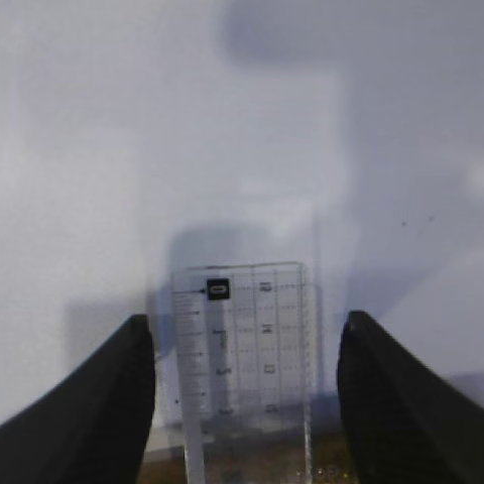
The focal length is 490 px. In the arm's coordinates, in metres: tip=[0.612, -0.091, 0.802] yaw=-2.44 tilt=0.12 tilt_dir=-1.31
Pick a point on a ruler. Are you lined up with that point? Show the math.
Ruler: pixel (240, 315)
Where the gripper would land: (245, 326)
Error right in the image ≈ -0.001 m
Error up in the image ≈ 0.003 m
Image right, in the arm's axes = (cos(yaw), sin(yaw)) = (cos(-2.44), sin(-2.44)) = (-0.764, -0.645)
Image up, in the arm's axes = (-sin(yaw), cos(yaw)) = (0.645, -0.764)
Move = error right × image right + error up × image up = -0.001 × (-0.764, -0.645) + 0.003 × (0.645, -0.764) = (0.003, -0.002) m
Goal = tip + move = (0.612, -0.091) + (0.003, -0.002) = (0.615, -0.093) m
Length of the move = √(0.003² + (-0.002)²) = 0.004 m
Lined up (within 0.02 m)? 0.004 < 0.02, so yes
